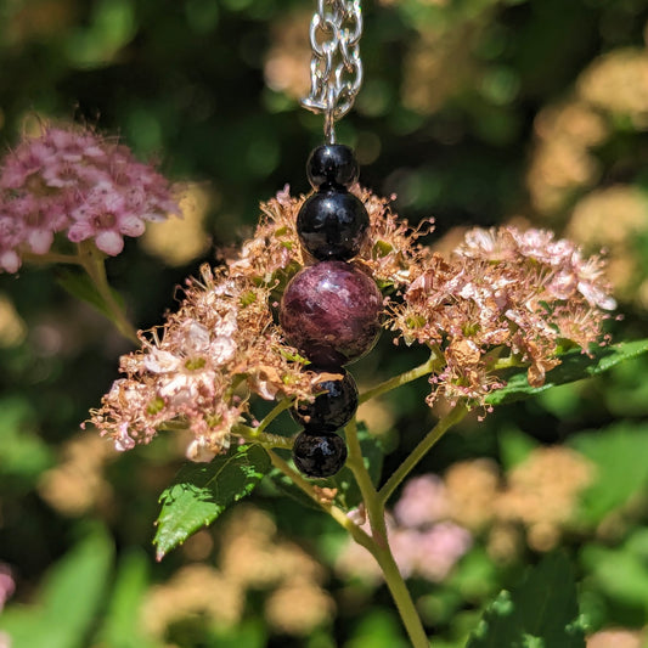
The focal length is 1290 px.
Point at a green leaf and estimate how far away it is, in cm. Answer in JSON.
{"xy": [207, 494], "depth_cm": 14.7}
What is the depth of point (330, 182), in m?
0.155
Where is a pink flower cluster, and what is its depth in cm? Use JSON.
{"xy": [502, 308], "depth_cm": 15.4}
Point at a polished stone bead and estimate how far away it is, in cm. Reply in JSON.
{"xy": [331, 314], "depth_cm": 14.5}
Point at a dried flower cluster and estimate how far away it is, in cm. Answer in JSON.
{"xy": [421, 310], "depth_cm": 15.3}
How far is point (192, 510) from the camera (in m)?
0.144
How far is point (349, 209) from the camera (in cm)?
15.1
